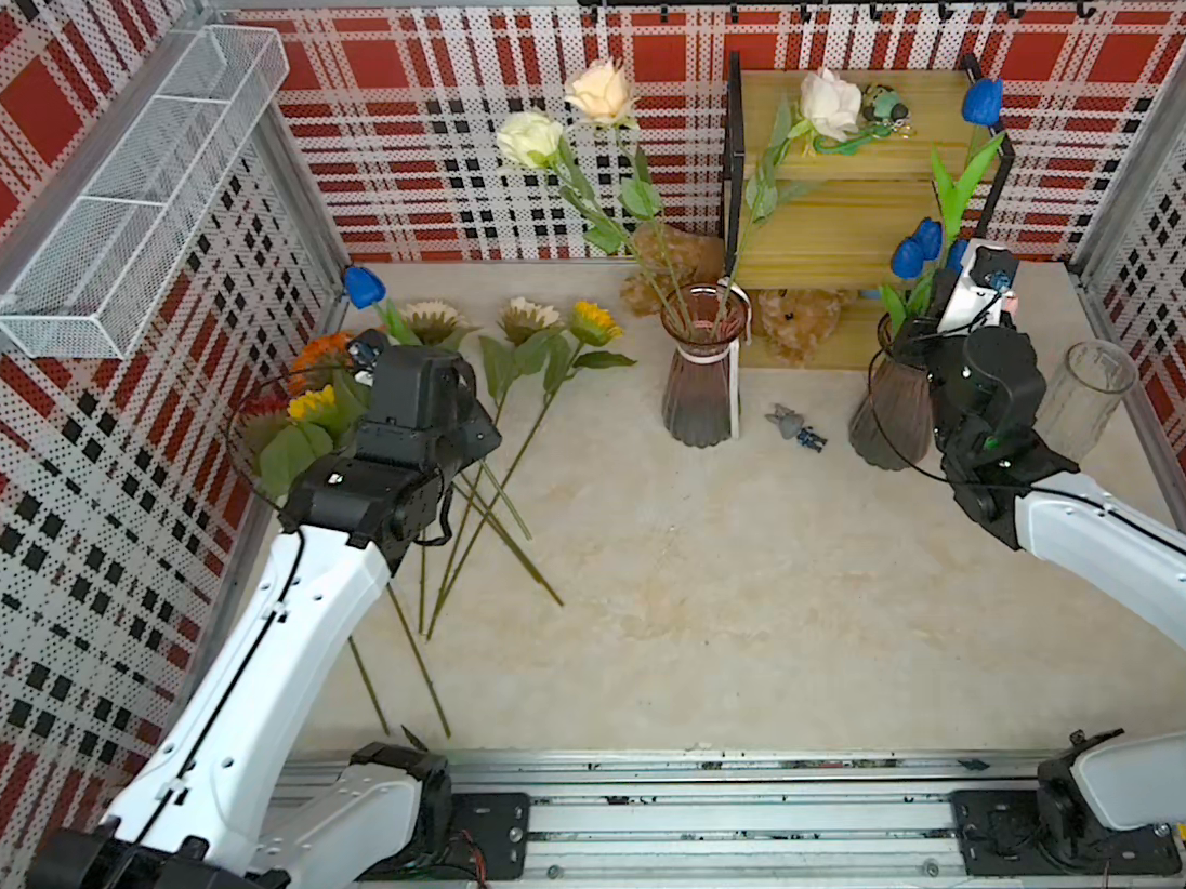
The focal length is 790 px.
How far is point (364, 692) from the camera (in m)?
0.844
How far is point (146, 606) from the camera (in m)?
0.840
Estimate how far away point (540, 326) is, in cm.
110.0
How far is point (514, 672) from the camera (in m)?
0.855
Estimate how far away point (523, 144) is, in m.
0.809
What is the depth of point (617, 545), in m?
0.950
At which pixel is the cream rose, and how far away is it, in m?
(602, 89), 0.778 m
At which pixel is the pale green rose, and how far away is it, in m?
(532, 137), 0.802 m
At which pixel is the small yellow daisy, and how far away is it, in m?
(327, 395), 1.013 m
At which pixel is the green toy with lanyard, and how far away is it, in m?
(883, 114), 0.894 m
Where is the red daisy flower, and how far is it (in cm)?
(259, 419), 100.8 cm
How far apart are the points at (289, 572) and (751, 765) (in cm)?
54.8
